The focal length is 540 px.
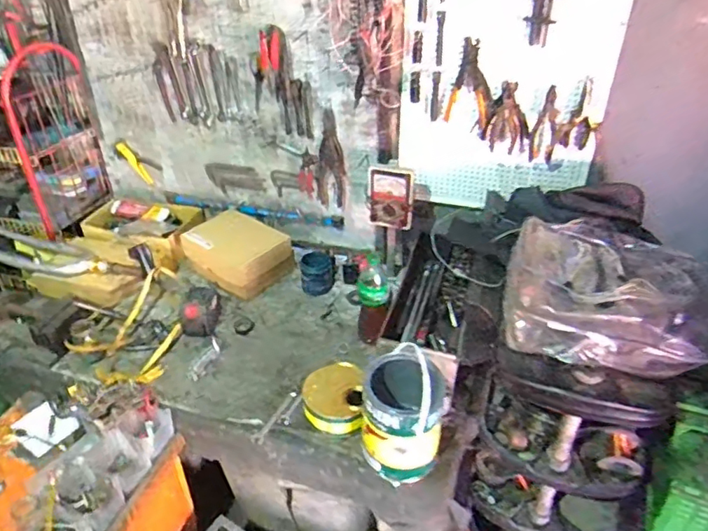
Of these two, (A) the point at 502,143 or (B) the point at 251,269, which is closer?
(A) the point at 502,143

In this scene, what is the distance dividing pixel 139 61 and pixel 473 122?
101.5 cm

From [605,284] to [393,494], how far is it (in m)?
0.606

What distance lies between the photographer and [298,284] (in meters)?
1.643

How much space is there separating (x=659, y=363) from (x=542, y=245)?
0.919 ft

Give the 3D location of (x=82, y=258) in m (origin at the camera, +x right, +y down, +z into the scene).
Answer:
(-0.814, -0.023, 1.626)

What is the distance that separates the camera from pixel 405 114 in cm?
144.9

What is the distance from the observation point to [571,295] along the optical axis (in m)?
0.982

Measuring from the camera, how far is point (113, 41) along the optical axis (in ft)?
5.187

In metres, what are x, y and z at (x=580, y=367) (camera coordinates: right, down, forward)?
(0.399, 0.176, 0.974)

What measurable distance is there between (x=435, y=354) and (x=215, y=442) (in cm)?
56.7

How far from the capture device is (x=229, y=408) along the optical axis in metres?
1.303

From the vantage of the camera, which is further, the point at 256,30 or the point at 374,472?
the point at 256,30

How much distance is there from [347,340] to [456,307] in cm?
30.7

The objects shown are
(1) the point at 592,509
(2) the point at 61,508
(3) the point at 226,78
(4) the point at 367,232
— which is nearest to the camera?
(2) the point at 61,508

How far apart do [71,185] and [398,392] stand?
1324 mm

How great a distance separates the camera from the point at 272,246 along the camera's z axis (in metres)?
1.615

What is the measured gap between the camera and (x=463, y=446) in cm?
128.7

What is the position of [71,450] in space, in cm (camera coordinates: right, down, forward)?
(-63.9, 41.5, 126.1)

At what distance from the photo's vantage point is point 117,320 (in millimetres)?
1539

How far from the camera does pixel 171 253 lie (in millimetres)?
1751

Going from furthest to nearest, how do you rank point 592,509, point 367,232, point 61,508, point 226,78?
point 367,232 > point 226,78 > point 592,509 > point 61,508

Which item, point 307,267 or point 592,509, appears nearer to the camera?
point 592,509
